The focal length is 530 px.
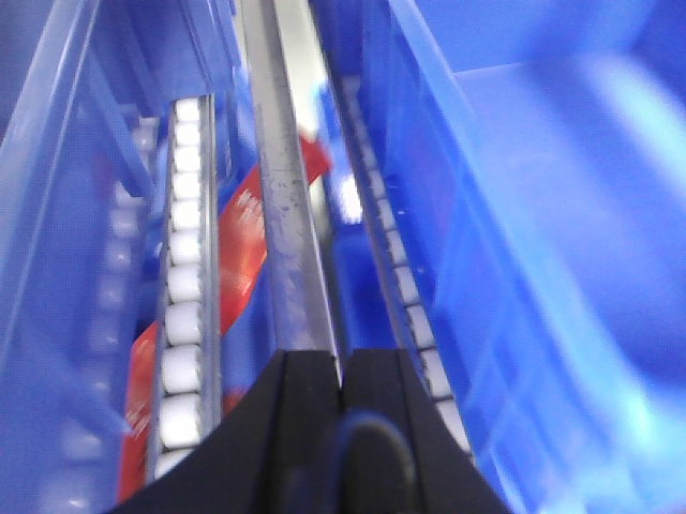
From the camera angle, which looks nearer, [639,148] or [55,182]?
[55,182]

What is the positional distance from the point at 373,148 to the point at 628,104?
0.26m

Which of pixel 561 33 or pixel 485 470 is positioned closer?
pixel 485 470

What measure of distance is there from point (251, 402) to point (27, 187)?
185 mm

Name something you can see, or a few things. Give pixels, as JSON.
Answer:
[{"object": "red strip", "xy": [242, 258]}]

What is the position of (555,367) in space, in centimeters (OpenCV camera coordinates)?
(7.6, 4.5, 17.9)

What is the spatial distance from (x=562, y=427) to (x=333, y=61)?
0.46 metres

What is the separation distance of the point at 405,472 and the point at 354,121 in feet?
1.58

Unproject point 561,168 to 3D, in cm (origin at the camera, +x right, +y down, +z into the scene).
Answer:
(20.7, -5.7, 47.5)

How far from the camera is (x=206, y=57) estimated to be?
53.2cm

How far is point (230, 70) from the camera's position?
55.8 centimetres

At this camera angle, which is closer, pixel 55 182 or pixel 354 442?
pixel 354 442

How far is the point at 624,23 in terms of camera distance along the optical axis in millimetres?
546

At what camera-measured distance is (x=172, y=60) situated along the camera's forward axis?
51.5 centimetres

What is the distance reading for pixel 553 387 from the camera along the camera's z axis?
18.6 centimetres

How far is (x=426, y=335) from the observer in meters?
0.39

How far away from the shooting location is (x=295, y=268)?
373 mm

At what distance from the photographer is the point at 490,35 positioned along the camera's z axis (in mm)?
528
